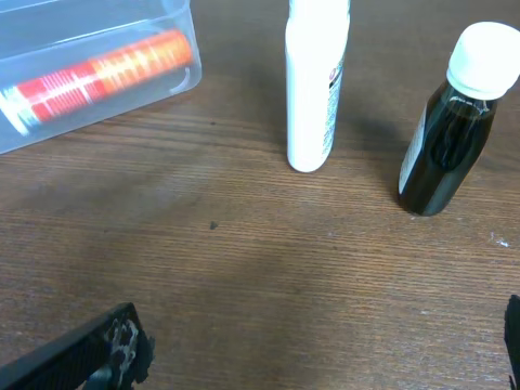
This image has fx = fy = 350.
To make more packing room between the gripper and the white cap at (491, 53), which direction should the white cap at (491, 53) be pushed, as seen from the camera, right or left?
right
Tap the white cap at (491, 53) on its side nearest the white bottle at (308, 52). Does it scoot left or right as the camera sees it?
right
